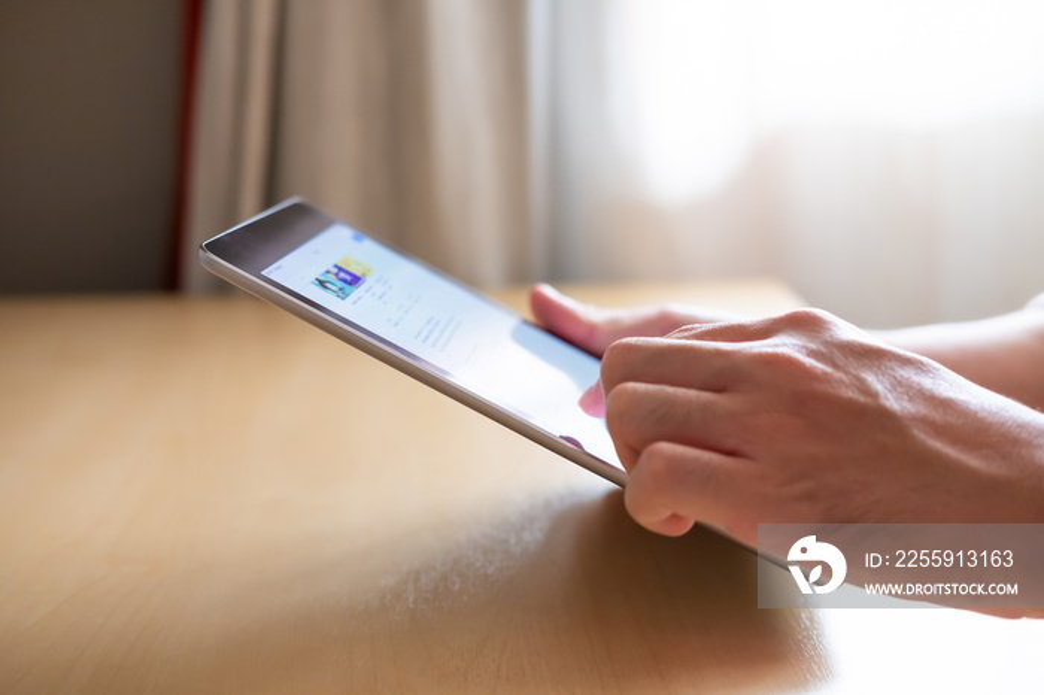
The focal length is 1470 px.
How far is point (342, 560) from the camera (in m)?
0.409
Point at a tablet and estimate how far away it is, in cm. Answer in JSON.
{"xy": [418, 324], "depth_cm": 43.7}
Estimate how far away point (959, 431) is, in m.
0.351
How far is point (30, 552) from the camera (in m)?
0.411
